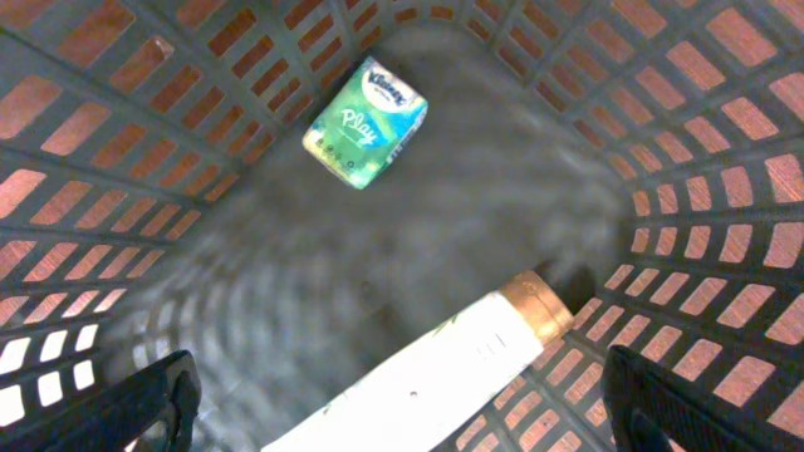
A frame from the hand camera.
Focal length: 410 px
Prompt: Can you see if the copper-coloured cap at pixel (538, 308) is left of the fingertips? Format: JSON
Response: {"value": false}

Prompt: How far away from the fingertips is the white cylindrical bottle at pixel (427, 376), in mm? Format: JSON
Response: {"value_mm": 170}

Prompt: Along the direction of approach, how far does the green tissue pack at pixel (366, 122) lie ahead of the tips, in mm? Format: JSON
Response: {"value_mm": 197}

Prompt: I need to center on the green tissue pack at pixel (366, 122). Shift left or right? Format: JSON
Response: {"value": "left"}

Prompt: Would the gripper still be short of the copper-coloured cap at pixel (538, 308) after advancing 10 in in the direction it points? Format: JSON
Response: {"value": false}

